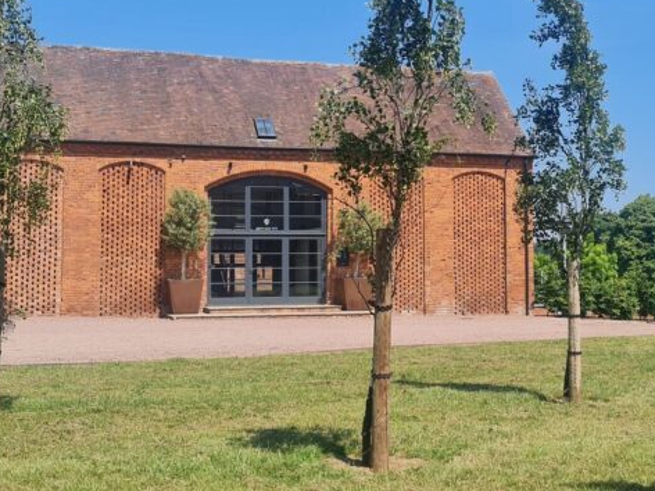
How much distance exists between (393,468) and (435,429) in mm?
1508

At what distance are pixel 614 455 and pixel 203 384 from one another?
534 cm

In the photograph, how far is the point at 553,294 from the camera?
27360 mm

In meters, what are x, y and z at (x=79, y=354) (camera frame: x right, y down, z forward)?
(-4.15, 1.82, 14.19)

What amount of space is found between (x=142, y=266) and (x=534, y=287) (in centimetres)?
1248

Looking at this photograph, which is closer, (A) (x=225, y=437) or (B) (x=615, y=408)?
(A) (x=225, y=437)

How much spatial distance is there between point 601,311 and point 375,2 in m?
21.1

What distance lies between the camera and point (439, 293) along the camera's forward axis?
26255mm

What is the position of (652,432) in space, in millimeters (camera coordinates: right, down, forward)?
(2970, 1705, 8015)

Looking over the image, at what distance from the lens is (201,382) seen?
36.0 feet

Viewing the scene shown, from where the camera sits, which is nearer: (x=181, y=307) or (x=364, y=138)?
(x=364, y=138)

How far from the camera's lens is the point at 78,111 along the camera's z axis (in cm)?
2378

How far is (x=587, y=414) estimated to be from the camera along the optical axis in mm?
9015

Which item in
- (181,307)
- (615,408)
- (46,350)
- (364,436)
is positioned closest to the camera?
(364,436)

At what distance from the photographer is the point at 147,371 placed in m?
12.0

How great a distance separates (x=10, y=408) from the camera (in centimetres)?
884

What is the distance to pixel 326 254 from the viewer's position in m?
25.1

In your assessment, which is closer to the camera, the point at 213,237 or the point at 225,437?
the point at 225,437

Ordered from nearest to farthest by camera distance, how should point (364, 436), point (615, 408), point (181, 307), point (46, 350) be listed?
1. point (364, 436)
2. point (615, 408)
3. point (46, 350)
4. point (181, 307)

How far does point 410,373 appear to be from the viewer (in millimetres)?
12070

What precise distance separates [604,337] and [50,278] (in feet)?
46.1

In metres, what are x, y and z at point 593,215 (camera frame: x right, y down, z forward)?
(3.07, -0.35, 10.07)

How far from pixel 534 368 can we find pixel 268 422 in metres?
5.76
